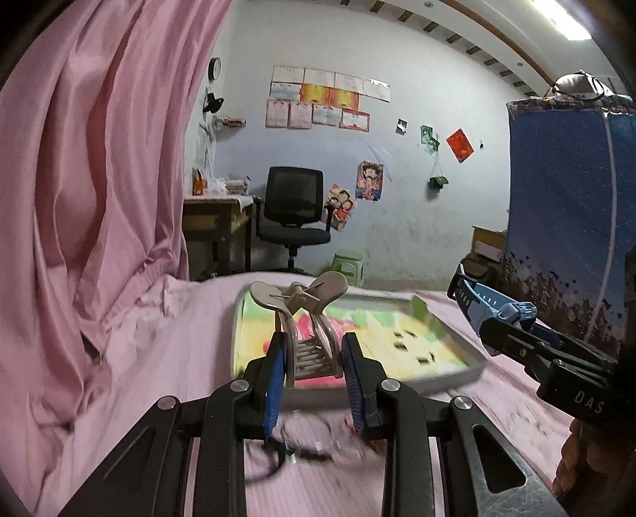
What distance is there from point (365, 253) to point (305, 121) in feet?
4.49

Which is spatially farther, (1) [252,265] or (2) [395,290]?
(2) [395,290]

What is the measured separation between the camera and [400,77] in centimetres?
177.7

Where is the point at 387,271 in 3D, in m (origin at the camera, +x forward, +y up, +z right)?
(2.398, 0.060, 0.741)

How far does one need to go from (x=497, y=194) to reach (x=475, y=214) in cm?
54.6

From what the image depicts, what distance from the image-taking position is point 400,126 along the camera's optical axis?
1959mm

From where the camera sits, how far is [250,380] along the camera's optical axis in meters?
0.08

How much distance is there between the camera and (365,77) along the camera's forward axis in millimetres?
1751

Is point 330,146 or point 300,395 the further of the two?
point 330,146

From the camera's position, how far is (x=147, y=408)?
0.17 metres

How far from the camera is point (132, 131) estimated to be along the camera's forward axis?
0.48m

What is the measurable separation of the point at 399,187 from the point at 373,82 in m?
1.13

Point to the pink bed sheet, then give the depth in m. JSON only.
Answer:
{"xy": [179, 358], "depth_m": 0.250}

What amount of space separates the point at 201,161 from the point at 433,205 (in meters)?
2.19

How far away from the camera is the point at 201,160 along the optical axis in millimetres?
1459

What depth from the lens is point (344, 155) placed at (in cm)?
199.1

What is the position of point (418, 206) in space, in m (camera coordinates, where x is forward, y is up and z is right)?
(2.234, 0.716, 1.054)

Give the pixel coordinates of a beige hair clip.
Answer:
[306, 318]

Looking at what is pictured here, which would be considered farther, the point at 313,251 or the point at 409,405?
the point at 313,251
